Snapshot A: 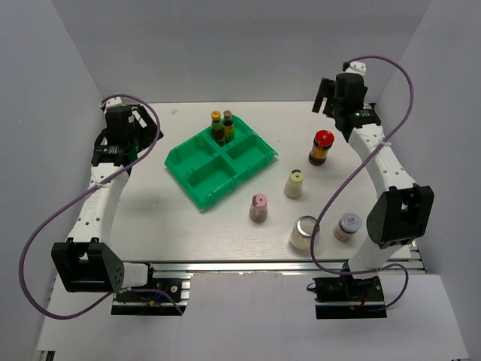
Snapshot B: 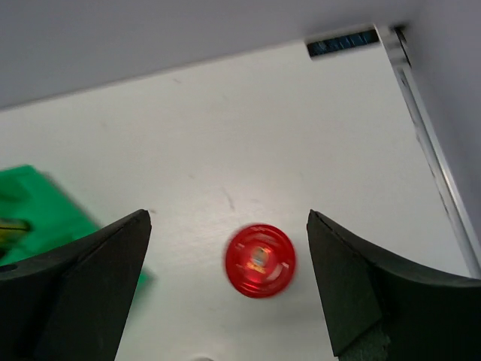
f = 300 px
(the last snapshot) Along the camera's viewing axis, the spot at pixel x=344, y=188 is 405 millimeters out.
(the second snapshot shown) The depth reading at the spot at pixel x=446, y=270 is 370 millimeters.
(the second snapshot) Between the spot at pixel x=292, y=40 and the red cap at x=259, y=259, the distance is 358 millimeters.
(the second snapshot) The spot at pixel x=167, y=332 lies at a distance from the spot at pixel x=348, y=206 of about 293 millimeters.
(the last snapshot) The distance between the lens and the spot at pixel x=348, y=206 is 399 millimeters.
